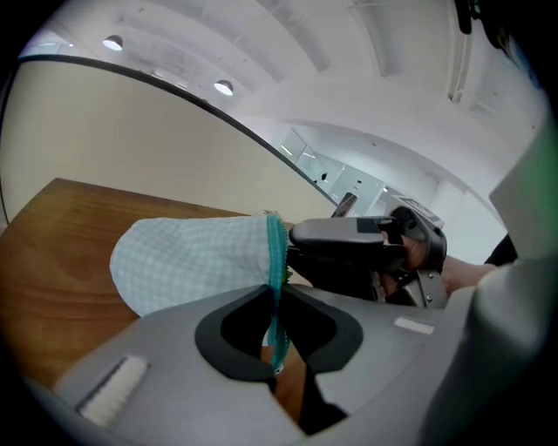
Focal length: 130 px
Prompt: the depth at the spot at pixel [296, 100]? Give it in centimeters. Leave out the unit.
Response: 239.1

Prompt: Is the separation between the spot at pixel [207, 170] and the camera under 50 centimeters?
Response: Yes

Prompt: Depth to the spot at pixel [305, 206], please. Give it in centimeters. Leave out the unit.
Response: 77.8

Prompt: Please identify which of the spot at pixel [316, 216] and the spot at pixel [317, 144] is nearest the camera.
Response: spot at pixel [316, 216]

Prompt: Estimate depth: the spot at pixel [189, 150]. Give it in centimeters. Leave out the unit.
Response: 27.5

